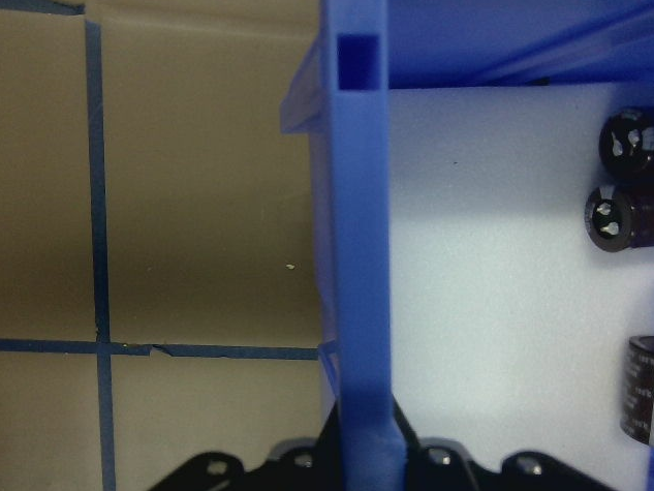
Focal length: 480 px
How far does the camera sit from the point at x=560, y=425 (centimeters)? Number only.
24.3

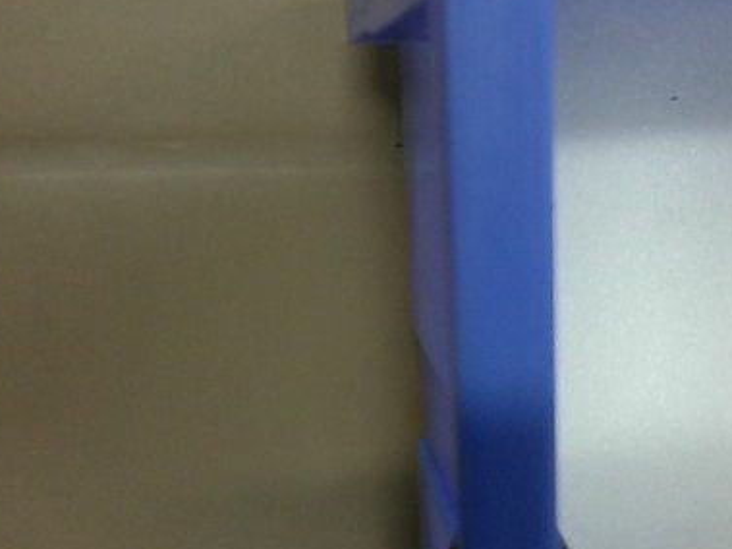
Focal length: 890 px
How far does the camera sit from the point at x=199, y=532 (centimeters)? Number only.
26.0

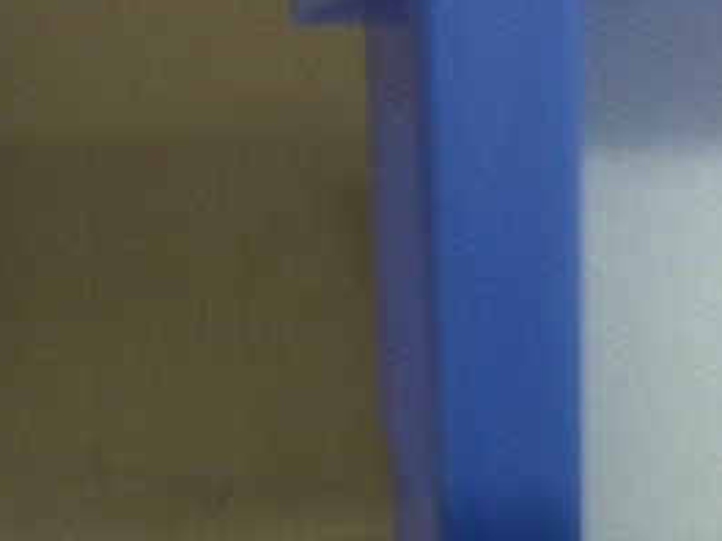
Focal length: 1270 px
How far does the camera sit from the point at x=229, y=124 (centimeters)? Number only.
33.4

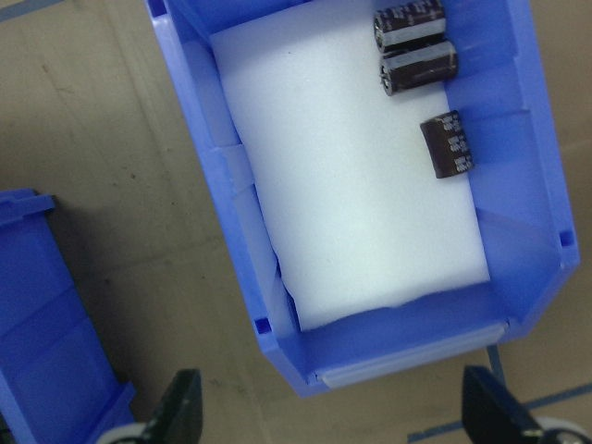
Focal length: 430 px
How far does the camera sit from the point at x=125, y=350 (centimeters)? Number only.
40.8

